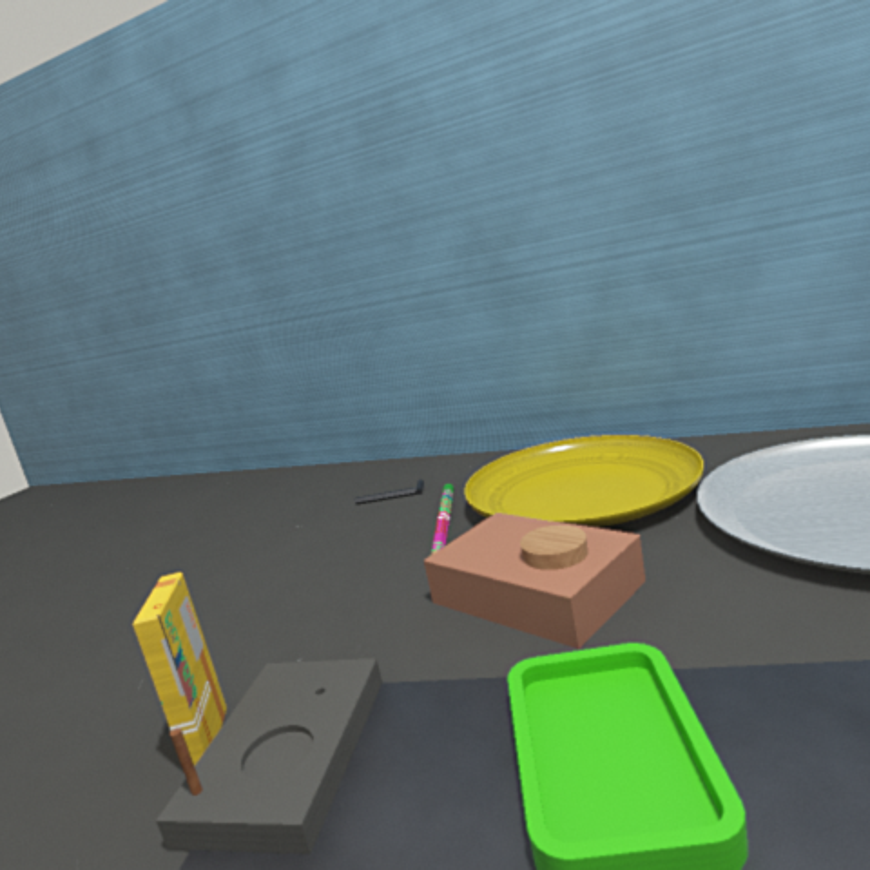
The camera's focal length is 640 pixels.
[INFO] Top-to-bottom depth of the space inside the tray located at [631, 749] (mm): 8 millimetres
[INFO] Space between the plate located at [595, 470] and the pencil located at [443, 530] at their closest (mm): 18 millimetres
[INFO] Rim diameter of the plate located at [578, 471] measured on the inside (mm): 174 millimetres
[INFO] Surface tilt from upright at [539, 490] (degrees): 90 deg
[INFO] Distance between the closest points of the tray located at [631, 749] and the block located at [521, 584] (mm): 23 millimetres
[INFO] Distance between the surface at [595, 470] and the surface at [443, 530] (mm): 152 millimetres
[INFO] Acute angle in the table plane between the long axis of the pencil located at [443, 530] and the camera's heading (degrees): 8 deg
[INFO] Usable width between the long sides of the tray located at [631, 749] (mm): 56 millimetres
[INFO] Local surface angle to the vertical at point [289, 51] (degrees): 0 deg
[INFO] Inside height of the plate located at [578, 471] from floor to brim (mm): 17 millimetres
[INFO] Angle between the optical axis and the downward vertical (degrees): 75 deg
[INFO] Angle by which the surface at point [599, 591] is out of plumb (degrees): 0 deg
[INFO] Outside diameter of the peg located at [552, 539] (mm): 36 millimetres
